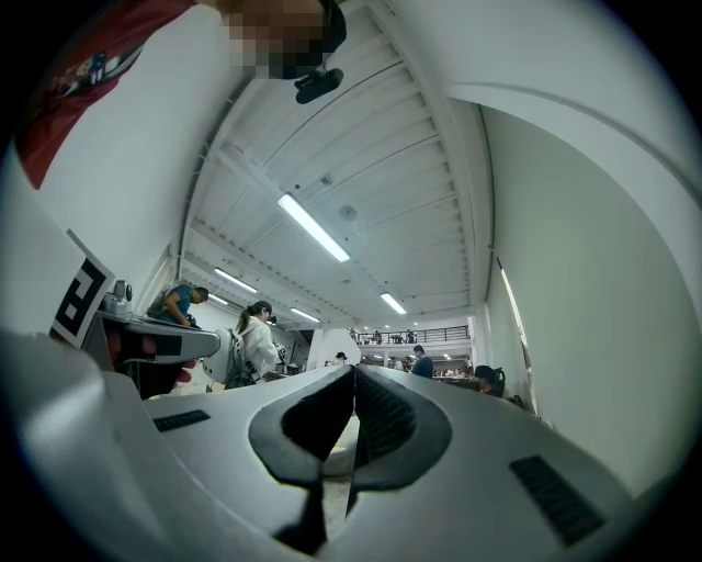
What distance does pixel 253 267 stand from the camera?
3.865 metres

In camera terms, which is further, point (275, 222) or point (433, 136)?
point (275, 222)

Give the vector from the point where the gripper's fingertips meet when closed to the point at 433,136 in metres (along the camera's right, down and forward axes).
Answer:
(0.876, -1.636, 1.251)

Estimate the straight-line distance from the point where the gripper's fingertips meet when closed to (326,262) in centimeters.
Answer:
356.8

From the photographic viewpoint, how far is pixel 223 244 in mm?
3234

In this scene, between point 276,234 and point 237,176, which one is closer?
point 237,176

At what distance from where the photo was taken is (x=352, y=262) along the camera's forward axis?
3417 millimetres

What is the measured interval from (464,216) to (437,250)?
3.005ft

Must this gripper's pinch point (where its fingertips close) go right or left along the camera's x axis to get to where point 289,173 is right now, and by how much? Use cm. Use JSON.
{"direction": "left", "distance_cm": 88.3}

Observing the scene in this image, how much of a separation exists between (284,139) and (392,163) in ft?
4.377

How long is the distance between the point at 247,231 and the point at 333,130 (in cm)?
255.5

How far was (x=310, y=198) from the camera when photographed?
7.403 feet

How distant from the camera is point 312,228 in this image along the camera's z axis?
2162 millimetres

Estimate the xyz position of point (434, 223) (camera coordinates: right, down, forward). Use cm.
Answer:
(127.1, -91.7, 237.5)

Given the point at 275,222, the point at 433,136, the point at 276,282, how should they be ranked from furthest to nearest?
the point at 276,282 > the point at 275,222 > the point at 433,136

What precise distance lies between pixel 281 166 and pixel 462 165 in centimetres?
220.7

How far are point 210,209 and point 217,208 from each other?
24.6cm

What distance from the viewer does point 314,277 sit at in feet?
13.712

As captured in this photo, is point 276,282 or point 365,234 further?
point 276,282

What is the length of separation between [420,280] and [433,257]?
856 millimetres

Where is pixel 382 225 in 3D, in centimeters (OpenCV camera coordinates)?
(45.4, -90.6, 257.5)

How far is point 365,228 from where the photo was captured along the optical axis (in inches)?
105.15

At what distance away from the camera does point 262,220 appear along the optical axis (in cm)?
268.3

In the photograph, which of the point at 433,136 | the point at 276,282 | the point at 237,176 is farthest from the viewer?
the point at 276,282

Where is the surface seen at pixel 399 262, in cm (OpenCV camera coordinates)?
(94.0, -38.4, 332.4)

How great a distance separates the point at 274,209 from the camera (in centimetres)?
245.7
